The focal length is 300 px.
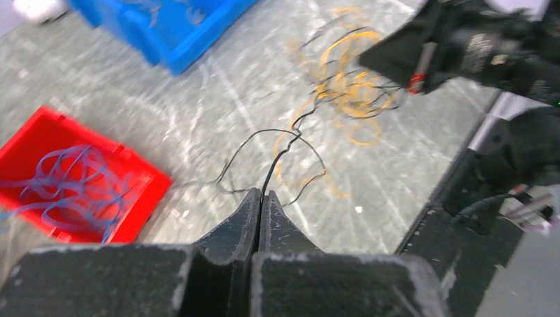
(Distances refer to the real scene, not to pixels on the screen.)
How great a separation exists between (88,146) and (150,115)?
3.82 inches

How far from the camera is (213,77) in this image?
1.623ft

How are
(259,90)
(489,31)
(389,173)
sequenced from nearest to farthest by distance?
1. (489,31)
2. (389,173)
3. (259,90)

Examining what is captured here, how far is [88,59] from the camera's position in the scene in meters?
0.49

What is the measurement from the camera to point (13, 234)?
383mm

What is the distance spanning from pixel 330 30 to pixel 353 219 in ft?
1.14

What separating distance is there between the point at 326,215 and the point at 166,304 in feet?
1.33

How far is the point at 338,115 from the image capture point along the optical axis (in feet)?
1.59

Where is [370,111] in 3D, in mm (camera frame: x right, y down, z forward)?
(149, -77, 492)

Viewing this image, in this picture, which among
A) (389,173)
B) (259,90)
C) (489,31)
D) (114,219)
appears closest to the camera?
(489,31)

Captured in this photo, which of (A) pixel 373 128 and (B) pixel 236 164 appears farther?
(A) pixel 373 128

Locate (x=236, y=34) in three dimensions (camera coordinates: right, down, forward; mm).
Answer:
(-77, -220, 530)

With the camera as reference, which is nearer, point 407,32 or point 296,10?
point 407,32

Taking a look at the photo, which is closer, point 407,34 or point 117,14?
point 407,34

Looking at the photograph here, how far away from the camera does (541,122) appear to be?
0.34 metres

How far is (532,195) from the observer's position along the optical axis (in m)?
0.45

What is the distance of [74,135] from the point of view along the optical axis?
0.40 m

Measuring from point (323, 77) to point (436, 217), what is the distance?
0.28 metres

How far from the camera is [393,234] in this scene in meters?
0.42

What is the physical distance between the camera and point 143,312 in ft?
0.10

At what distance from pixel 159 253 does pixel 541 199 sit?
1.926 feet

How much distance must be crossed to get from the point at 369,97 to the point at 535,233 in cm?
31.4

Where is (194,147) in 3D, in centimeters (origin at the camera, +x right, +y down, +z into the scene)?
(-12.8, -1.6, 44.7)
